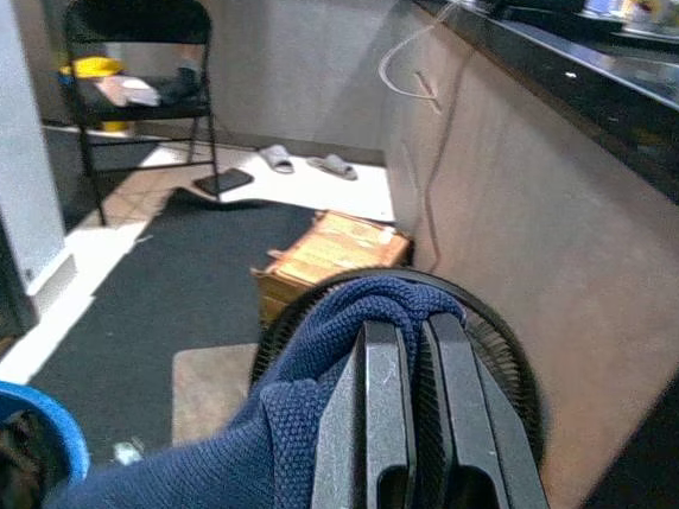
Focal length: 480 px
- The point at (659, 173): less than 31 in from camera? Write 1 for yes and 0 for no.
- 1
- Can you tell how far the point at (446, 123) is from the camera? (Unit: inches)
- 42.7 in
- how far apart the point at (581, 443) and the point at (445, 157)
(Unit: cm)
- 73.5 cm
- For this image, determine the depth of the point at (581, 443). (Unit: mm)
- 448 mm
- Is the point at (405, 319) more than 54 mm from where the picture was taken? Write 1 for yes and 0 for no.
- 1
